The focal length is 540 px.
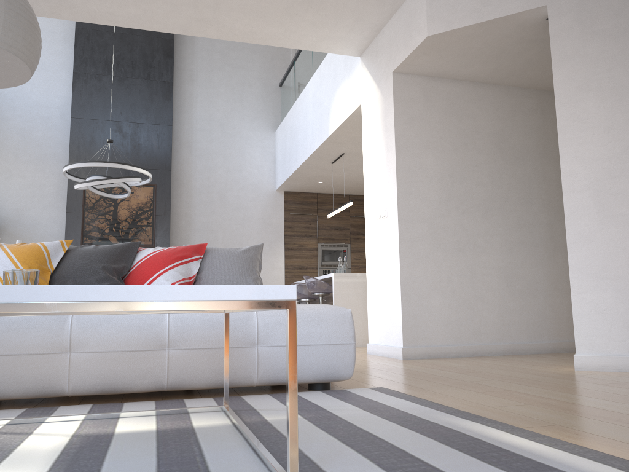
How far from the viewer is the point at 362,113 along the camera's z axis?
218 inches

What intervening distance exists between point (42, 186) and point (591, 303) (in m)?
7.77

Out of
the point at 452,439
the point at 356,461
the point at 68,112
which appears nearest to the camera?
the point at 356,461

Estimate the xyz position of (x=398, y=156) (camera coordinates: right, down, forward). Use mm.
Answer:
(735, -692, 4738)

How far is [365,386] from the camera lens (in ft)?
9.46

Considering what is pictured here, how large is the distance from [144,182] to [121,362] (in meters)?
4.84

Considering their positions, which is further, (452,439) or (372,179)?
(372,179)

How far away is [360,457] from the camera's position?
55.3 inches

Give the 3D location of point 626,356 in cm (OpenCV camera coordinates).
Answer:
(191, 74, 333)

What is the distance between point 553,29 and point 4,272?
369cm

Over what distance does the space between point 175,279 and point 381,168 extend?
8.27 feet

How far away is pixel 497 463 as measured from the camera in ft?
4.36

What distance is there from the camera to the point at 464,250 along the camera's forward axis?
479cm

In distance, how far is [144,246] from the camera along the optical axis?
831cm

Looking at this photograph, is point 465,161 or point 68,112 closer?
point 465,161

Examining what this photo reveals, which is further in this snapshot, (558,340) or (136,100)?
(136,100)

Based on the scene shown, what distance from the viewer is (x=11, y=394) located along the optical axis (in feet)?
7.51

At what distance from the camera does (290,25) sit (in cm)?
498

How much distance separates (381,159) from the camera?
503cm

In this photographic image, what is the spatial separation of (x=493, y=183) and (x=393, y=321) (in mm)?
1576

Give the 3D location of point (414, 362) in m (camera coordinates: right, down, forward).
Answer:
(0.77, 0.97, 4.18)

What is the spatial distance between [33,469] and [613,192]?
347 centimetres

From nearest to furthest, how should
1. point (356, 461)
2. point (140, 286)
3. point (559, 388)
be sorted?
point (140, 286) < point (356, 461) < point (559, 388)
